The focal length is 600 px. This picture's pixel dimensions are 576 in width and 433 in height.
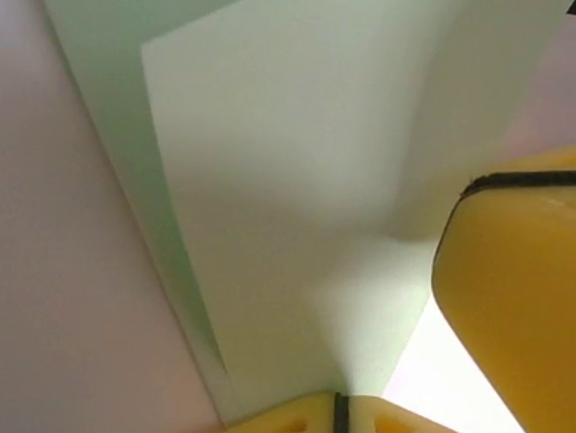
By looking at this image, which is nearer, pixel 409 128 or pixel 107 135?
pixel 107 135

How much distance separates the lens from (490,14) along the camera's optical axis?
0.286 feet

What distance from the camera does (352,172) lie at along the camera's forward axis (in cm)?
8.0

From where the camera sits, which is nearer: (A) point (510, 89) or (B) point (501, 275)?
(B) point (501, 275)

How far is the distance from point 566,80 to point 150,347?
0.085m

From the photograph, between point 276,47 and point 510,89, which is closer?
point 276,47

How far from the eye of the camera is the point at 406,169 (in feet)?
0.283

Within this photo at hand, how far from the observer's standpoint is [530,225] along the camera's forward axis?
0.203ft

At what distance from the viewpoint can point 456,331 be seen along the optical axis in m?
0.072

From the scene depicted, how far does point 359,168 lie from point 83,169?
0.035m

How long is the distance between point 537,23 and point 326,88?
1.76 inches

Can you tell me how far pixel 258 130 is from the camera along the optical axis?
7.1cm

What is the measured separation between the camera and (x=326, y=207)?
8.0 cm

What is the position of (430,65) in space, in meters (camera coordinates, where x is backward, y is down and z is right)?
(-0.083, -0.021, 0.020)

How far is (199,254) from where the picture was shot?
0.073 m

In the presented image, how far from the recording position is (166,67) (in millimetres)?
63

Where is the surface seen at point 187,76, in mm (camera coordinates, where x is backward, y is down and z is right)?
(-65, -15, -11)

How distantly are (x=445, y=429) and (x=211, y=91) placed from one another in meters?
0.052

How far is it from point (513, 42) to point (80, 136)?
6.8 centimetres

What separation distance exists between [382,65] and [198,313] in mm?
40

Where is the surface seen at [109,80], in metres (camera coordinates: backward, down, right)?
(-0.062, -0.014, -0.018)
